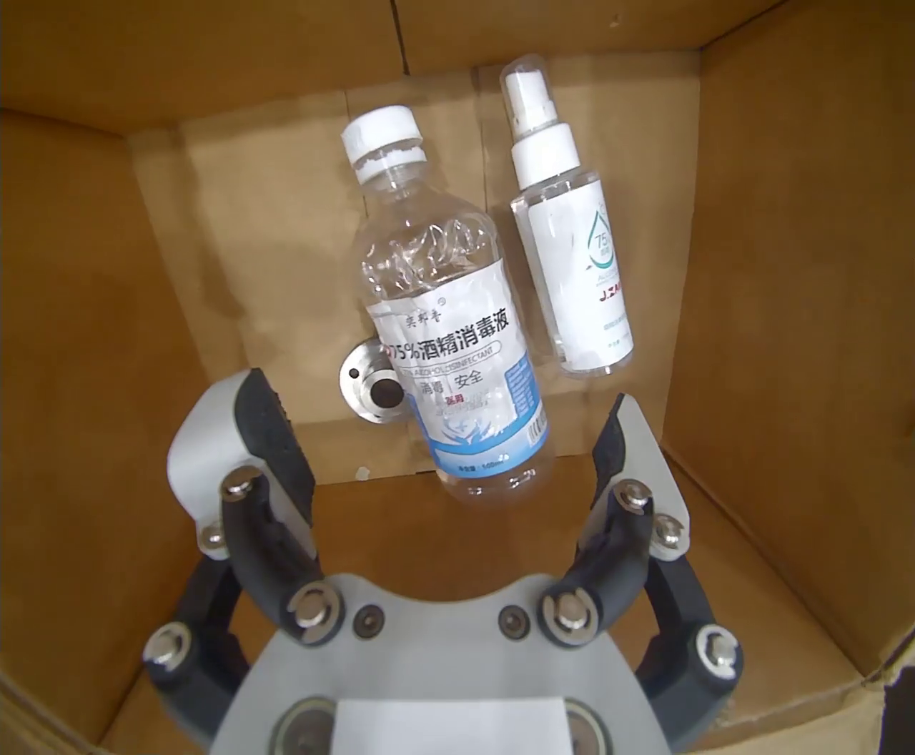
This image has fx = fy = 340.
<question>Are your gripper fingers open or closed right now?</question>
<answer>My gripper fingers are open.</answer>
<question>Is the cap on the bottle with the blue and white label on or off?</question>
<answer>The cap is on the bottle.</answer>
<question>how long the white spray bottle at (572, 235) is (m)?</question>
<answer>0.150</answer>
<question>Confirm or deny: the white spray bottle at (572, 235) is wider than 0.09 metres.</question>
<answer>no</answer>
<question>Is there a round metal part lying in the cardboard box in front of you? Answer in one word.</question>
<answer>Yes</answer>
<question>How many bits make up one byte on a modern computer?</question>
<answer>Eight bits</answer>
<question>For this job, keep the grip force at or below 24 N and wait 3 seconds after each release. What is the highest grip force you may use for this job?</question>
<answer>The highest grip force I may use is 24 N.</answer>
